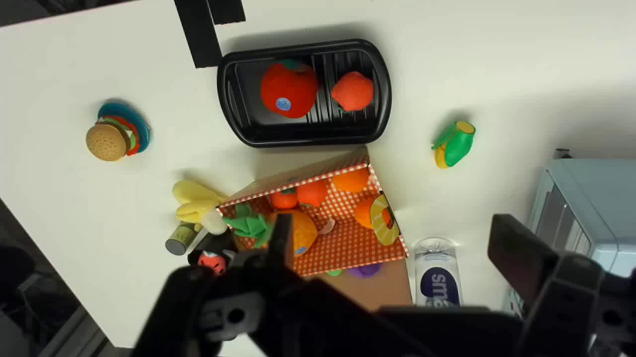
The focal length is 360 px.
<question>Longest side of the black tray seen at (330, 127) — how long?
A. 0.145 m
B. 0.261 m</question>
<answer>B.</answer>
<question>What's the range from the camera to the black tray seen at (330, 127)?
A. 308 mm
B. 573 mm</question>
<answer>B.</answer>
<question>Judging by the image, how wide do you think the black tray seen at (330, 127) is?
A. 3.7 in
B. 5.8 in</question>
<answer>B.</answer>
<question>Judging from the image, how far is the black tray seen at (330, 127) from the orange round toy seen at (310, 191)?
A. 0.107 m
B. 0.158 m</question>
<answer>A.</answer>
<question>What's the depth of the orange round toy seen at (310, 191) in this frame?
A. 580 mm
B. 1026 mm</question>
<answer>A.</answer>
